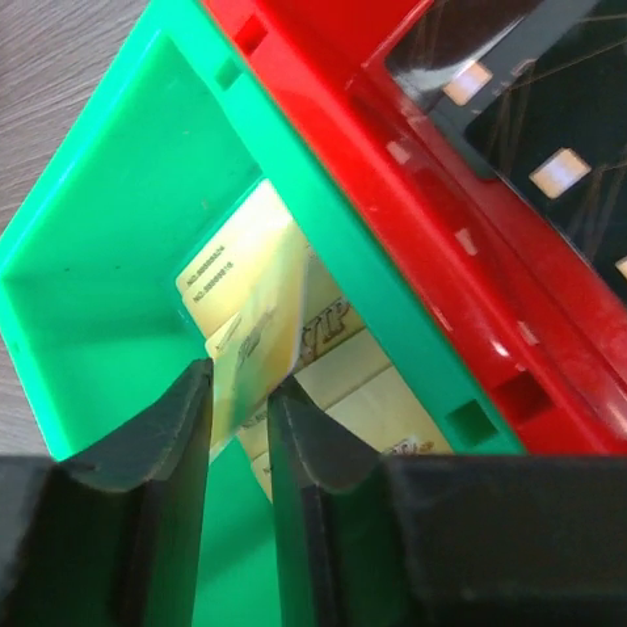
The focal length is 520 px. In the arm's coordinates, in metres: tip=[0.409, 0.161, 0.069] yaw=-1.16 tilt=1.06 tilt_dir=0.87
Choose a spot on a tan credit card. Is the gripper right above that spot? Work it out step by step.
Tan credit card: pixel (261, 348)
Where the gripper would land: (309, 368)
Offset right in the image ≈ 0.013 m (as if seen from straight overhead; perspective puts the point's pixel left of the landing spot)
Offset up in the image ≈ 0.010 m
Image right, in the arm's axes = (cos(yaw), sin(yaw)) = (cos(-1.16), sin(-1.16)) = (0.399, -0.917)
Image up, in the arm's axes = (-sin(yaw), cos(yaw)) = (0.917, 0.399)
Move = offset right × image right + offset up × image up = 0.013 × (0.399, -0.917) + 0.010 × (0.917, 0.399) = (0.014, -0.008) m
Target = tip + move = (0.409, 0.161) + (0.014, -0.008) = (0.423, 0.153) m
Length of the move = √(0.014² + (-0.008)²) = 0.016 m
Lined up (within 0.02 m)? 0.016 < 0.02, so yes
